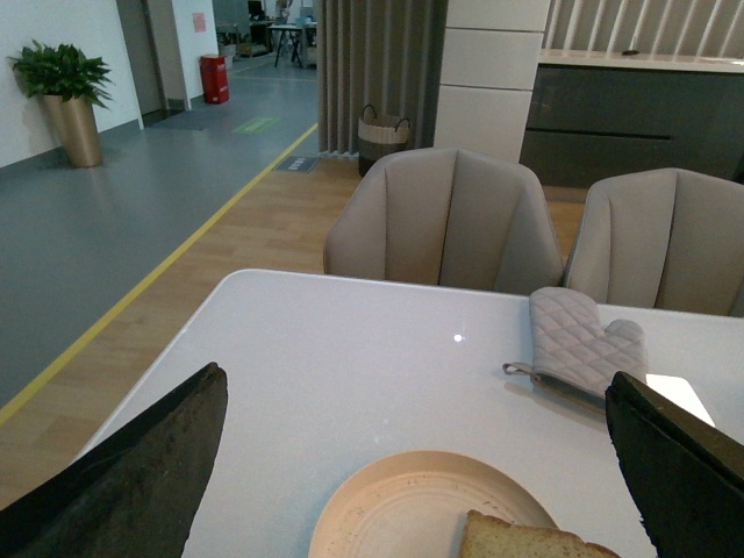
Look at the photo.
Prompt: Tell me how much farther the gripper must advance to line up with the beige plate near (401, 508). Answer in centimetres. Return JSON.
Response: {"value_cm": 20.3}

